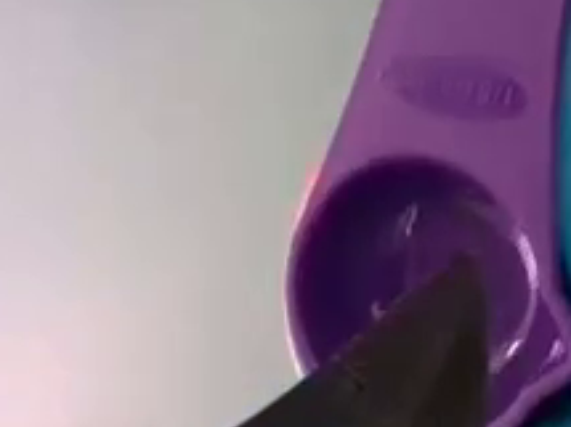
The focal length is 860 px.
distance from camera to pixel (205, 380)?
approximately 0.285 metres
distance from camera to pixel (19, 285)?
approximately 0.340 metres
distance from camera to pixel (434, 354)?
approximately 0.076 metres
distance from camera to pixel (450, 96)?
approximately 0.142 metres
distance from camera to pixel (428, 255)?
approximately 0.158 metres
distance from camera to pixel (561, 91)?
approximately 0.132 metres
